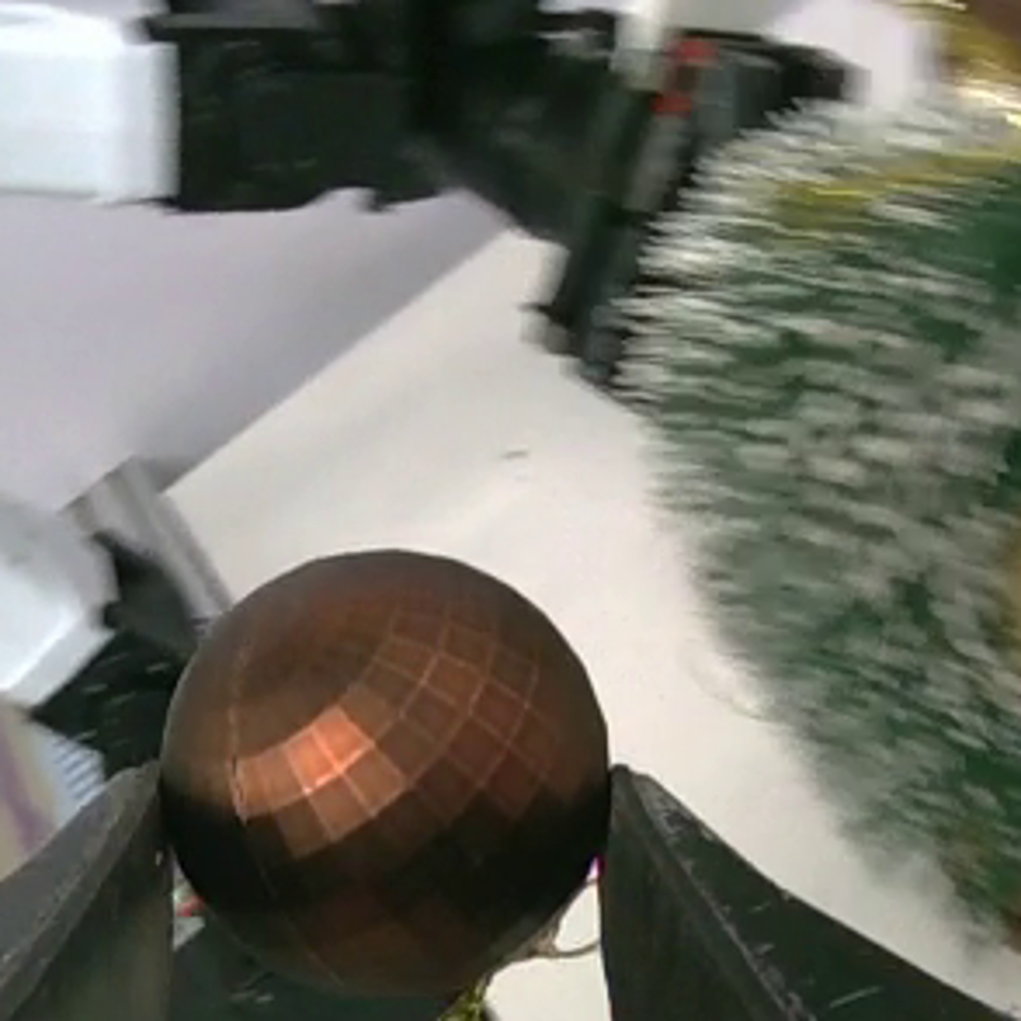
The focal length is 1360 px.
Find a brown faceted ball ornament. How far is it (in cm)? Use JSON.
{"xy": [390, 741], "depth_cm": 12.8}
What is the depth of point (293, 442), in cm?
81.8
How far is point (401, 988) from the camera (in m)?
0.138
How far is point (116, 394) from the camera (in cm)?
85.8
